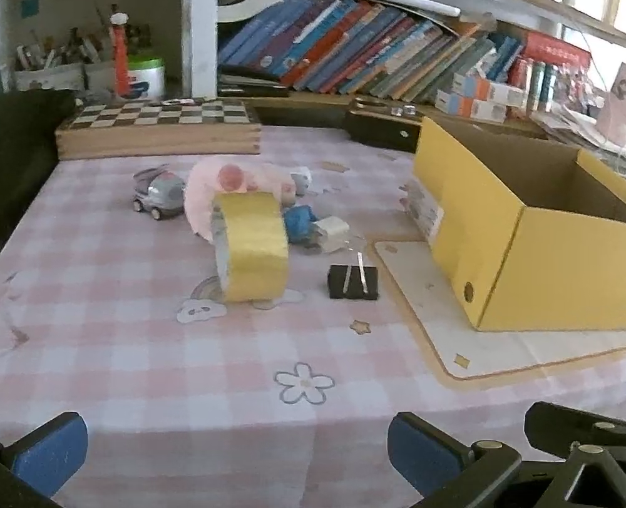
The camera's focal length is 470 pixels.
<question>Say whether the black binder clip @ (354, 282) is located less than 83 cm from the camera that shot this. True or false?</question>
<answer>True</answer>
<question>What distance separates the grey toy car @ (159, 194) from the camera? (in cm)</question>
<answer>45.1 cm</answer>
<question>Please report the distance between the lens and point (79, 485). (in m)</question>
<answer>0.267 m</answer>
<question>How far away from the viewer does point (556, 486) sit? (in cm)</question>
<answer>7.1 cm</answer>
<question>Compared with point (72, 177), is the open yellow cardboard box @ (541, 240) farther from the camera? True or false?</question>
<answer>False</answer>
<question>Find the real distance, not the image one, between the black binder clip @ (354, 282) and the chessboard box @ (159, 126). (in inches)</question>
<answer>14.4 in</answer>
